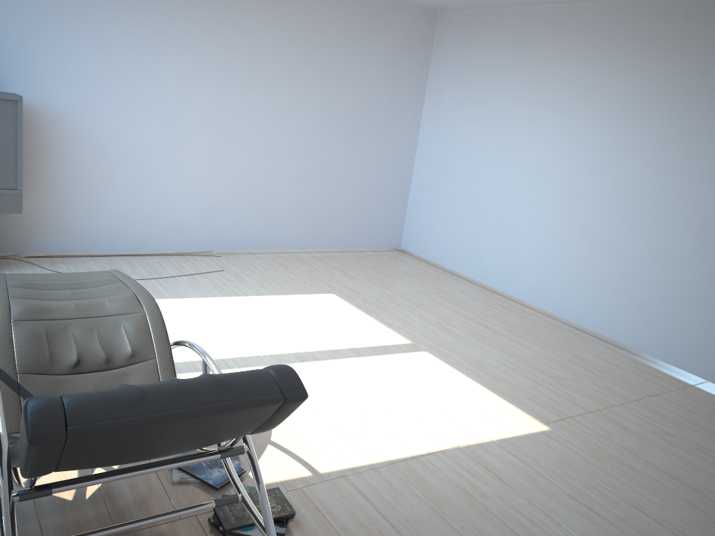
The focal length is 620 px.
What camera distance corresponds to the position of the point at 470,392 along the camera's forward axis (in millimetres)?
4155

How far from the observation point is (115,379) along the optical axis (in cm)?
268

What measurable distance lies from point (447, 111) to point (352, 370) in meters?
4.08

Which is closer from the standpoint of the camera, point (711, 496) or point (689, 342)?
point (711, 496)

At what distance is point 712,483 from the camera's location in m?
3.45

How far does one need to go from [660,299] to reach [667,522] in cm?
258

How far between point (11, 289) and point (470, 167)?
5158mm

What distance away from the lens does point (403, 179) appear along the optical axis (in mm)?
7749

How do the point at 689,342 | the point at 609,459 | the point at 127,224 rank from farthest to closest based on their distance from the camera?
the point at 127,224
the point at 689,342
the point at 609,459

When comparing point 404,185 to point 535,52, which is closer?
point 535,52

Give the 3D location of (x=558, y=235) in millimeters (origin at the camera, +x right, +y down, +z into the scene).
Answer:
(1954, -315, 6006)

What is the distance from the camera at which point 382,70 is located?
7.12 meters

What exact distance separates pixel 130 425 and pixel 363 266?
550cm

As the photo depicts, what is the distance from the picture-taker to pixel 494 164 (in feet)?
21.9

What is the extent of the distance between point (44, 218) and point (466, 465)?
14.5 feet

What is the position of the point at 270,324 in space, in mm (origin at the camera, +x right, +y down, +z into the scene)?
(-683, 442, 4866)

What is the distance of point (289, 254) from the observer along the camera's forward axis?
708 centimetres

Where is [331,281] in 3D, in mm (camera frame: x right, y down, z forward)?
(-264, 137, 6247)

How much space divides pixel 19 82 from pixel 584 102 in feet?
16.3

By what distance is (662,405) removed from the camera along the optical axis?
4402mm

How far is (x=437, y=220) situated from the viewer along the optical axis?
7451mm

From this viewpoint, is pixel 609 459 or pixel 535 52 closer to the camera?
pixel 609 459

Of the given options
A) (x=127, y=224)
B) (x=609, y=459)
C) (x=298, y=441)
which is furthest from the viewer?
(x=127, y=224)
